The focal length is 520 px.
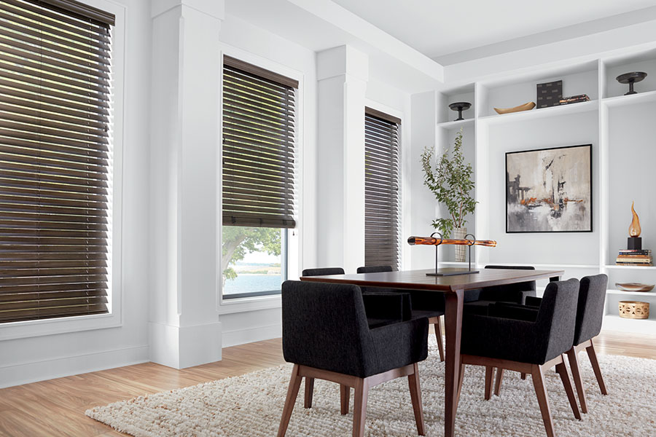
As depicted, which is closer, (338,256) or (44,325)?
(44,325)

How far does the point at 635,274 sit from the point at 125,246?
498 centimetres

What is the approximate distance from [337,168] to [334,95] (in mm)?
740

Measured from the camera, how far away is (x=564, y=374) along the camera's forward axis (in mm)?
2469

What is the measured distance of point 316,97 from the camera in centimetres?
532

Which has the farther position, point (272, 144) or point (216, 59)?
point (272, 144)

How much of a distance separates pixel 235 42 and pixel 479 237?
364 centimetres

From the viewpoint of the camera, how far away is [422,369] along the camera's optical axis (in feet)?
11.5

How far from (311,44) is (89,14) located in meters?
2.15

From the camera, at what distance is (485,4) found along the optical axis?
5055mm

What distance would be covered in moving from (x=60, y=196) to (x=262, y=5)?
2.18 meters

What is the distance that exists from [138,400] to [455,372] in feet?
5.50

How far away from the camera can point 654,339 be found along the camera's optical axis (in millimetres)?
4730

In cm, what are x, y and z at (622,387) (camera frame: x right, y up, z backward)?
(174, -100, -306)

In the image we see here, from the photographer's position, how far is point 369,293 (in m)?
2.90

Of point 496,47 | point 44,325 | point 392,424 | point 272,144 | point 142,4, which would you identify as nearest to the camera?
point 392,424

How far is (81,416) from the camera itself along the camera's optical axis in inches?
102

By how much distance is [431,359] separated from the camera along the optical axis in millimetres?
3834

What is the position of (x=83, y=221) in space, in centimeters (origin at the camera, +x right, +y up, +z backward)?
(-166, -2, -351)

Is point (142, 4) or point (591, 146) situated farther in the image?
point (591, 146)

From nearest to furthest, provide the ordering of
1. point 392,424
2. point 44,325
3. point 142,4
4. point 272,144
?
point 392,424, point 44,325, point 142,4, point 272,144

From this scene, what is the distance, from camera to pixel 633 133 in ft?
17.9

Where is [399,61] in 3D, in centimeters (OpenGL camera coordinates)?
(76, 168, -555)
